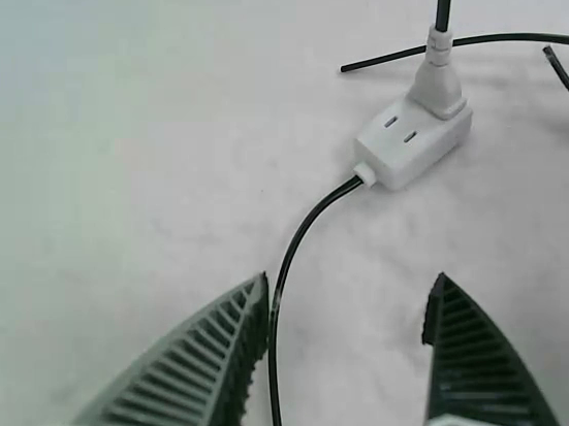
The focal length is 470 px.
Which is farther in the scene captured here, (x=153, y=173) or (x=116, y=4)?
(x=116, y=4)

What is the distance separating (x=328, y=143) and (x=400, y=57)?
5.8cm

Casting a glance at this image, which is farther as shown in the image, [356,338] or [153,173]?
[153,173]

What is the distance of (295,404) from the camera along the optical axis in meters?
0.182

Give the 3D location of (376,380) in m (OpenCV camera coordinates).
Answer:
(0.035, 0.064, 0.178)

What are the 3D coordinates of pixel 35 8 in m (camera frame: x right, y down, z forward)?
(-0.177, -0.146, 0.336)

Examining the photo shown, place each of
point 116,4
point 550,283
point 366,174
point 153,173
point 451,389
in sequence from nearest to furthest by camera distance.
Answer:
point 451,389 < point 550,283 < point 366,174 < point 153,173 < point 116,4

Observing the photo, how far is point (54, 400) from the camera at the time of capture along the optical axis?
8.31 inches

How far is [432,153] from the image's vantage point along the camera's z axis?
0.655 feet

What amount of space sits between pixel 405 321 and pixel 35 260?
0.613ft

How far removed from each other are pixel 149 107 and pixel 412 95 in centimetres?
14.8

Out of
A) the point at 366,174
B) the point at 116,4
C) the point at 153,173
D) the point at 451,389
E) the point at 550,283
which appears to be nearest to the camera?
the point at 451,389

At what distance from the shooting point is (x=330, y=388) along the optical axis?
0.594ft

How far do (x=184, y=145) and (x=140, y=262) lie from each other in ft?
0.213

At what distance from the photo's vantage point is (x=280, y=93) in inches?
9.62

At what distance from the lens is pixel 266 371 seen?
0.621 feet

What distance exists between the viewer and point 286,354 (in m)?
0.191

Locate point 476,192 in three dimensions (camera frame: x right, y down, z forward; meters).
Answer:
(0.081, -0.009, 0.195)

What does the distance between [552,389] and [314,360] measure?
0.280ft

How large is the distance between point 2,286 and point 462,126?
0.781 feet

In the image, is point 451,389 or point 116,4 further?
point 116,4

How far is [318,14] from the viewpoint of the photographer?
0.848ft

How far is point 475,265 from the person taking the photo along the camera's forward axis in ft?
0.603
